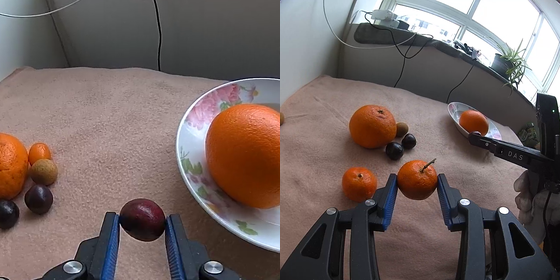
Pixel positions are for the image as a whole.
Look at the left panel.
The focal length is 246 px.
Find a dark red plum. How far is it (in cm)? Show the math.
Pixel: (142, 219)
Edges: (125, 203), (160, 235)
Apparent size = √((160 − 125)² + (235 − 203)²) = 47 px
True size ≈ 2.3 cm
Depth = focal length × true size ÷ apparent size = 246 × 2.3 ÷ 47 = 12.0 cm
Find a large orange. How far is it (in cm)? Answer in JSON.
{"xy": [256, 155], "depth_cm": 12.8}
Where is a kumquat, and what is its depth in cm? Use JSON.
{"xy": [39, 153], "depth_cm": 23.1}
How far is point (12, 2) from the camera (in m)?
0.382
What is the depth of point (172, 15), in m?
0.378
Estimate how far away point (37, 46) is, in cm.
48.6
